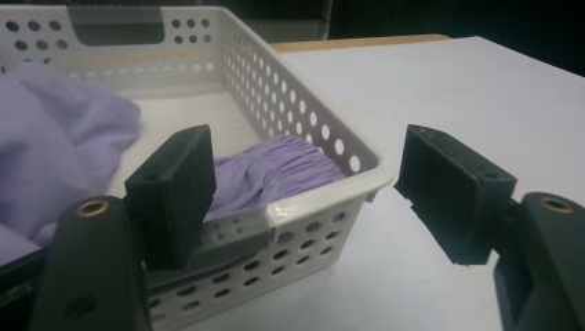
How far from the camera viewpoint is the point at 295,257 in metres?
0.156

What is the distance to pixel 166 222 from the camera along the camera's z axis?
0.073 m

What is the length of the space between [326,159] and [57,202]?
0.142 meters

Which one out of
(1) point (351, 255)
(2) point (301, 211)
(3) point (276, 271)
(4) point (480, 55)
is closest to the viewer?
(2) point (301, 211)

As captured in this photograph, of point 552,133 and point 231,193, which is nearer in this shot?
point 231,193

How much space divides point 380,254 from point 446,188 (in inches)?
4.99

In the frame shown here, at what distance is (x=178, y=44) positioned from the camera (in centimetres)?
31.8

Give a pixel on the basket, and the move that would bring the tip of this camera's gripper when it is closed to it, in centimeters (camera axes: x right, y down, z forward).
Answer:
[290,88], offset (-0.6, -4.8, 9.7)

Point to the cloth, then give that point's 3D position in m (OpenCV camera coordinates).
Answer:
(276, 168), at (-0.008, 0.002, 0.147)

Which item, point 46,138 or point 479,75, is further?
point 479,75

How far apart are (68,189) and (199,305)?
3.76 inches

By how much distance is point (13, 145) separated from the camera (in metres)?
0.147

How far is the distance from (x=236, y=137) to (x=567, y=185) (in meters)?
0.310

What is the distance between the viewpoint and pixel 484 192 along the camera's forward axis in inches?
2.87

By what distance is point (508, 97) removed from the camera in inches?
16.70

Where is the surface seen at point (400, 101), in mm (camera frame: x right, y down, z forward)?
(136, -81, 377)

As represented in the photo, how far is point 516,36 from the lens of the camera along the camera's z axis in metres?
0.837

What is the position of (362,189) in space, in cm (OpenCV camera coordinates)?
(2.8, 1.0, 12.0)

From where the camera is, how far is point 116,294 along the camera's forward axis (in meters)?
0.050
